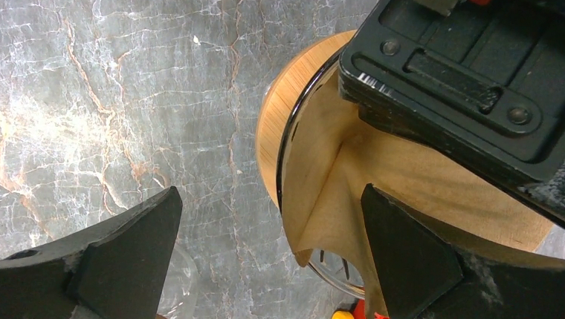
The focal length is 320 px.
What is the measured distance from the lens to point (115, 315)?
0.088 m

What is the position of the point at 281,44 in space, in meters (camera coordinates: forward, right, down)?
(0.243, -0.001, -0.088)

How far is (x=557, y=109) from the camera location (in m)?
0.068

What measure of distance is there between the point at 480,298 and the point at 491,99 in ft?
0.135

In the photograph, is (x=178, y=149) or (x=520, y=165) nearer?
(x=520, y=165)

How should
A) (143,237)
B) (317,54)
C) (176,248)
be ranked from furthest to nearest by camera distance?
(176,248) > (317,54) > (143,237)

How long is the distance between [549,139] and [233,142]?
211 millimetres

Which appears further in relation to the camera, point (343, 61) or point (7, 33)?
point (7, 33)

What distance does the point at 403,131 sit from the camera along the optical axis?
0.133 m

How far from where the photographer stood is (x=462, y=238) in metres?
0.088

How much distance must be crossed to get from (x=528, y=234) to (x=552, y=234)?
0.346 m

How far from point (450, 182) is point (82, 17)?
237 millimetres

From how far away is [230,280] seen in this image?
0.292 meters

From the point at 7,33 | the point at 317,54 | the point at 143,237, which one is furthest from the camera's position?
the point at 7,33

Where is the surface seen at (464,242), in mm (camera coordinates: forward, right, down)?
(84, 47, 22)

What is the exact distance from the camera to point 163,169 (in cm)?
24.6

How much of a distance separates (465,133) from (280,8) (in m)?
0.202

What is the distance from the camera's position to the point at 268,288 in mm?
306

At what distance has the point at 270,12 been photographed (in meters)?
0.235

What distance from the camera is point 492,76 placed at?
0.232 feet

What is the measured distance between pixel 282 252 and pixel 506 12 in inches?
10.27

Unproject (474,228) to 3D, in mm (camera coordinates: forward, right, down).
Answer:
(140, 83, 30)

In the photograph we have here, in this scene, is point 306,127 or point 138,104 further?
point 138,104
